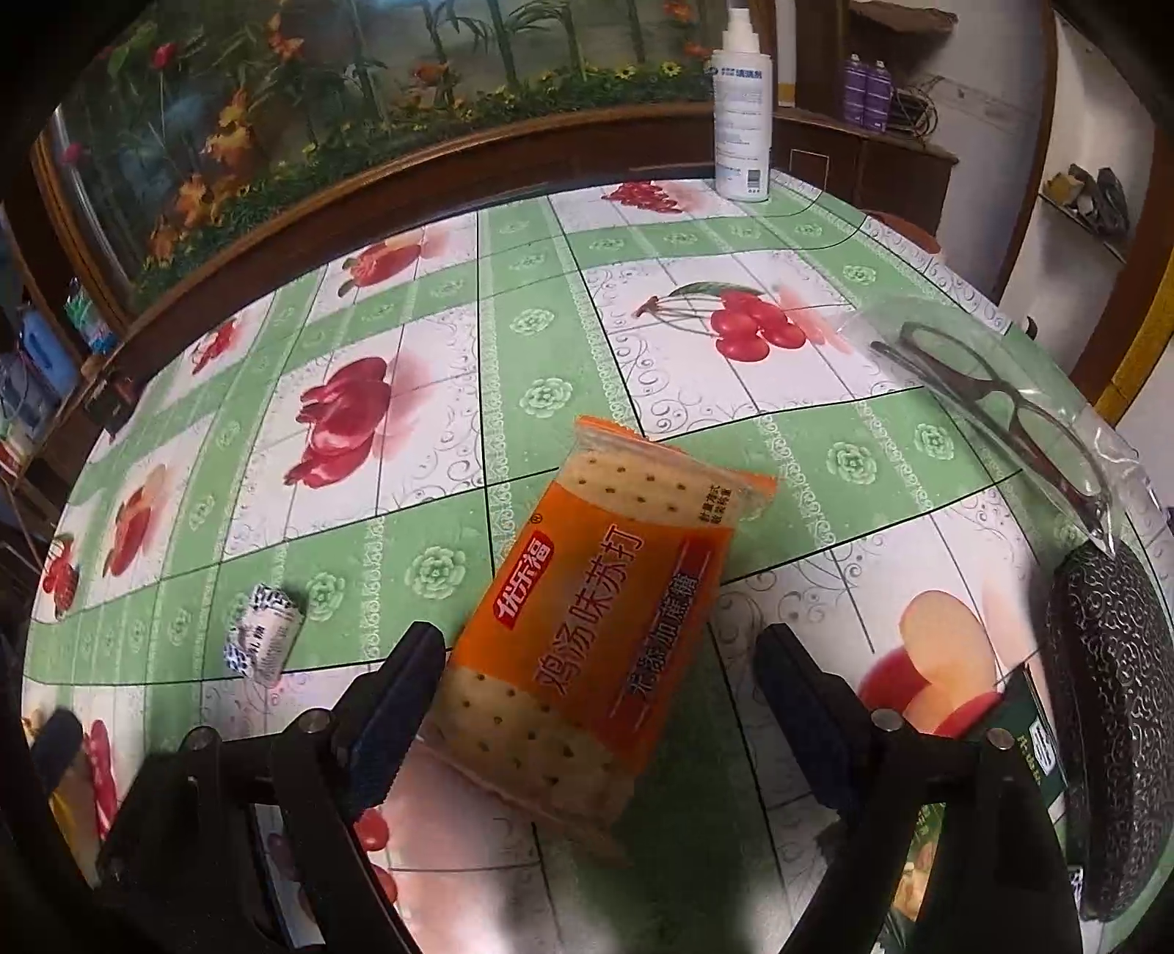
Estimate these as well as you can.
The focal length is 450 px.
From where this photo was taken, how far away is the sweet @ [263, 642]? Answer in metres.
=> 0.118 m
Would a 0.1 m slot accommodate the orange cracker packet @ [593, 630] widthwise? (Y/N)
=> Y
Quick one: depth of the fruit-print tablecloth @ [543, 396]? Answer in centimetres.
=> 18.2 cm
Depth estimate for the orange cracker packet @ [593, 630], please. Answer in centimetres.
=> 10.7 cm
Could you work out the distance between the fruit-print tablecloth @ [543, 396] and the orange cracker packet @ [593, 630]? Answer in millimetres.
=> 109 mm
